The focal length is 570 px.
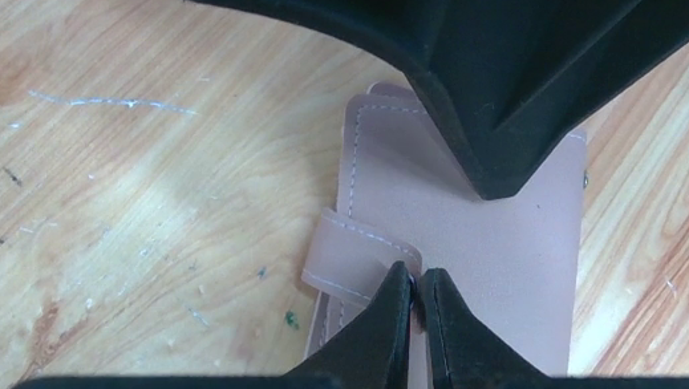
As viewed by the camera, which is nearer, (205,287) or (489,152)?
(489,152)

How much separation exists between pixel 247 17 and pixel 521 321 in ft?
0.414

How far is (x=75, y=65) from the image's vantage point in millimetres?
180

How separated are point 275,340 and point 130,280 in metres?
0.044

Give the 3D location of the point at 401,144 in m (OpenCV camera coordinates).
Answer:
(0.017, -0.014, 0.164)

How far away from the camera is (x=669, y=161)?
0.624 feet

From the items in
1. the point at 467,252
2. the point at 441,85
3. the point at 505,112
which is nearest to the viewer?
the point at 441,85

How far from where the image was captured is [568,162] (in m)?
0.178

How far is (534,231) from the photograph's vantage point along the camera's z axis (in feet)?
0.555

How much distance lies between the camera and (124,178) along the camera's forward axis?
0.579 ft

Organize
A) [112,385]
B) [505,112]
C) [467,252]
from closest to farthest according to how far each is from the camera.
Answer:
[112,385], [505,112], [467,252]

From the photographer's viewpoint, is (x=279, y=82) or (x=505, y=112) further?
(x=279, y=82)

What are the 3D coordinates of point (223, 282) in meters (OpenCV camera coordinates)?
(-0.035, 0.026, 0.175)

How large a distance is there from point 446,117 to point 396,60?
29mm

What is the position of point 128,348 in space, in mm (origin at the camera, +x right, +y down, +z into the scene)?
(-60, 44, 171)

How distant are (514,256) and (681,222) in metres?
0.071

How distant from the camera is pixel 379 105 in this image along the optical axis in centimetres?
16.4

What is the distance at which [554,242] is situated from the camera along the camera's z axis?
0.565 feet

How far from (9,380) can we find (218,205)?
0.072m

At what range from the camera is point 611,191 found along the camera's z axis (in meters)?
0.187

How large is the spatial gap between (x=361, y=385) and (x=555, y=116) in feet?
0.294

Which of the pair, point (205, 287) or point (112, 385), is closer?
point (112, 385)

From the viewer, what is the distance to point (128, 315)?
17.2 centimetres
